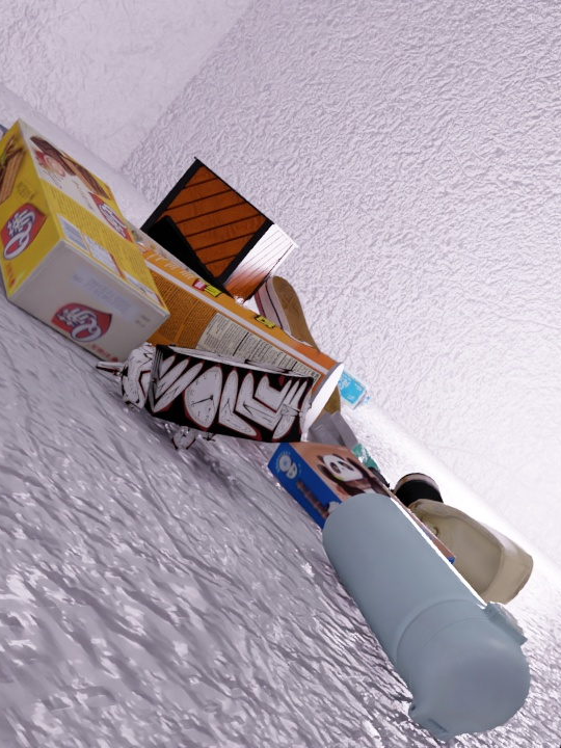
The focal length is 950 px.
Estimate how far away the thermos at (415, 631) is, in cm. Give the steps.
Edge pixels: (371, 493), (495, 727)
Actual span parallel to the image plane ≈ 16.5 cm
Apparent span = √((495 − 371)² + (727 − 493)²) = 265 px
Distance from the camera = focal length × actual span ÷ apparent span = 950 × 16.5 ÷ 265 = 59.2 cm
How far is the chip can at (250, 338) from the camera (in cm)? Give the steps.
Edge pixels: (136, 238), (341, 376)
Actual span parallel to the image plane ≈ 21.6 cm
Apparent span = √((341 − 136)² + (376 − 238)²) = 247 px
Distance from the camera = focal length × actual span ÷ apparent span = 950 × 21.6 ÷ 247 = 83.1 cm
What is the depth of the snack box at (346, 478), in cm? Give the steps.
Edge pixels: (269, 459), (455, 559)
Actual span parallel to the image plane ≈ 17.4 cm
Apparent span = √((455 − 269)² + (559 − 459)²) = 211 px
Distance from the camera = focal length × actual span ÷ apparent span = 950 × 17.4 ÷ 211 = 78.3 cm
